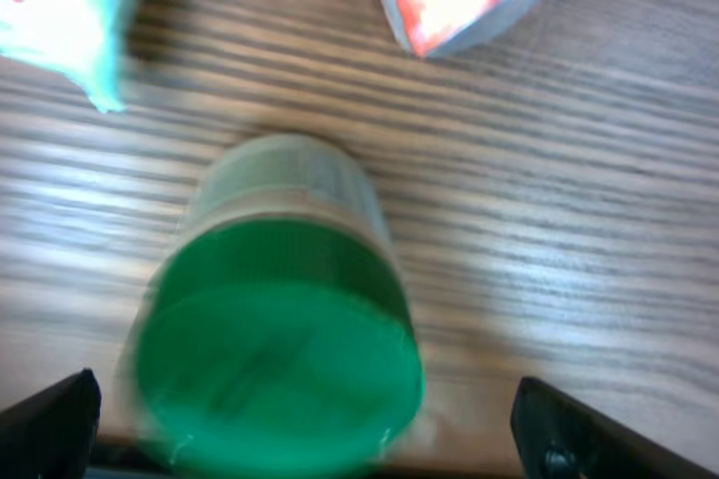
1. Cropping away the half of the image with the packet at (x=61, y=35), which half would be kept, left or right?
right
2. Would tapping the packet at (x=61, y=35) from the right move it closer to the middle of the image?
no
